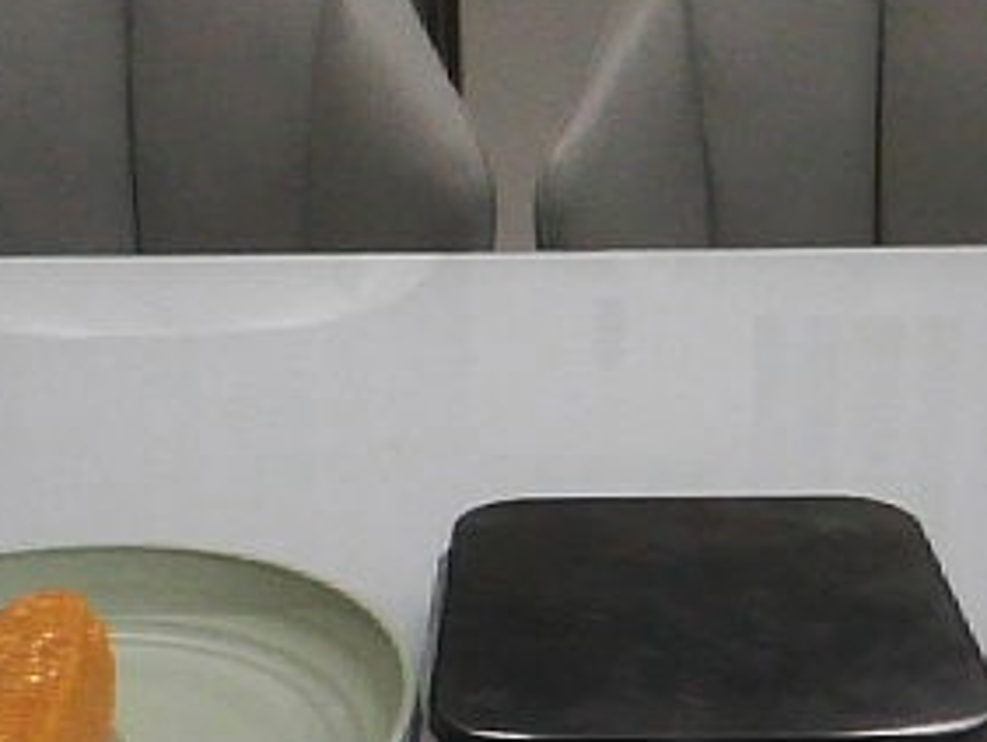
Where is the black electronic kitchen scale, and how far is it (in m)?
(705, 740), 0.394 m
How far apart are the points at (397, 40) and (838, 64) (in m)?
0.311
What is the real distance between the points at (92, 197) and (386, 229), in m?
0.222
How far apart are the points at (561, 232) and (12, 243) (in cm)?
38.3
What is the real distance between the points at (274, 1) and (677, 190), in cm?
31.1
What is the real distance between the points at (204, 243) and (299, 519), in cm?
63.7
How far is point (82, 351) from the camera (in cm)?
81.1
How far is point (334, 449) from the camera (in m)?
0.687
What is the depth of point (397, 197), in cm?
113.9
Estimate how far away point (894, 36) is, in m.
1.228
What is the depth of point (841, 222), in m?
1.218
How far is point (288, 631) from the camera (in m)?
0.490
